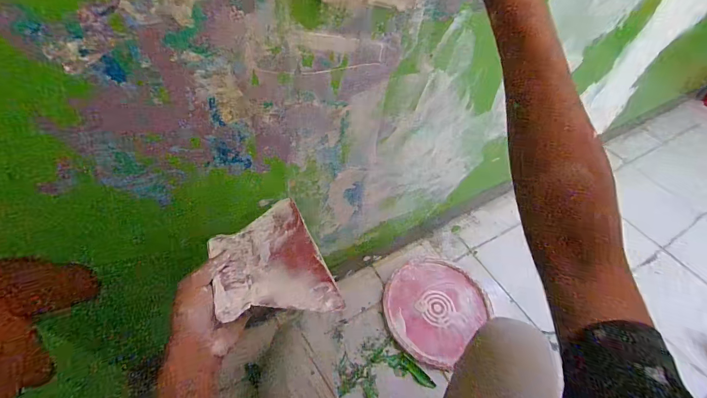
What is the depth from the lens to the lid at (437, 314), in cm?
91.1
